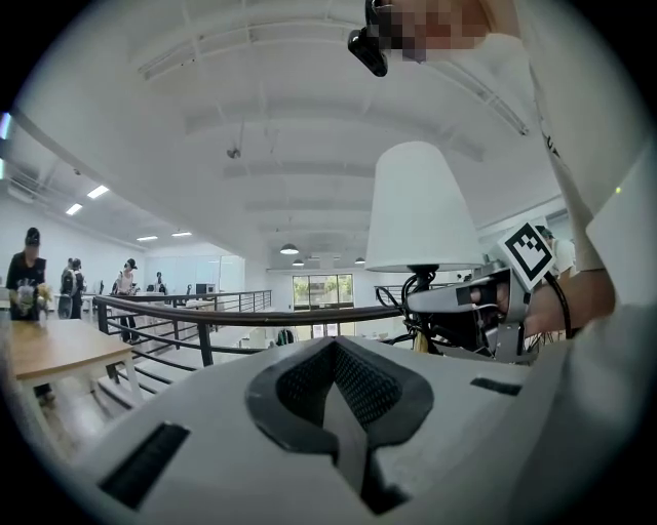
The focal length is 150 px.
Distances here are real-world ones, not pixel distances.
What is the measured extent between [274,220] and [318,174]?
2.67 meters

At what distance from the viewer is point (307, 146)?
2618 millimetres

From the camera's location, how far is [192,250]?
5272mm

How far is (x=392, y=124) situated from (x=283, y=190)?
9.930ft

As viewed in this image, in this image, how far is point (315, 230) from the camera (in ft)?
20.07

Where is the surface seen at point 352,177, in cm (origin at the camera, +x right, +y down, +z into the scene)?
(58.0, -210.2, 357.8)

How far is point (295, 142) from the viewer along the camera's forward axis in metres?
2.48

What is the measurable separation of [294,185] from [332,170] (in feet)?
3.56

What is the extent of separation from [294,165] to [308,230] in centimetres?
309.7

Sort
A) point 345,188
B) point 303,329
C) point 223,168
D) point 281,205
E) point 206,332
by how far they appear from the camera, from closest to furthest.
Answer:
1. point 206,332
2. point 223,168
3. point 345,188
4. point 281,205
5. point 303,329

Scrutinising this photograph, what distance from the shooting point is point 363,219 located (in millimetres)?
5660

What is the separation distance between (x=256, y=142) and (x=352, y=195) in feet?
9.37

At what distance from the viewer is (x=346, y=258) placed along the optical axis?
8.13 m

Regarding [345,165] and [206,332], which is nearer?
[206,332]

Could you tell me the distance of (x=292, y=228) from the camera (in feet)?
19.61

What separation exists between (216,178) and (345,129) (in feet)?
10.40

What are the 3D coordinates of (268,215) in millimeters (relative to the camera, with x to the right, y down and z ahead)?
(-2072, -1560, 4949)

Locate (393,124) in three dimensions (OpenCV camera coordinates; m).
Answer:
(1.120, -2.398, 2.059)

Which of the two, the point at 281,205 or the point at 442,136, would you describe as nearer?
the point at 442,136

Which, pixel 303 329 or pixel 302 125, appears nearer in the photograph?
pixel 302 125

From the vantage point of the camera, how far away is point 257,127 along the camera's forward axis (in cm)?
202.6

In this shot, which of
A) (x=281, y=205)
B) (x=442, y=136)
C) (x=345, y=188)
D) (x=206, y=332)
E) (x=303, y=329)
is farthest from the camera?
(x=303, y=329)

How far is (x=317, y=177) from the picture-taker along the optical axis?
3.56m
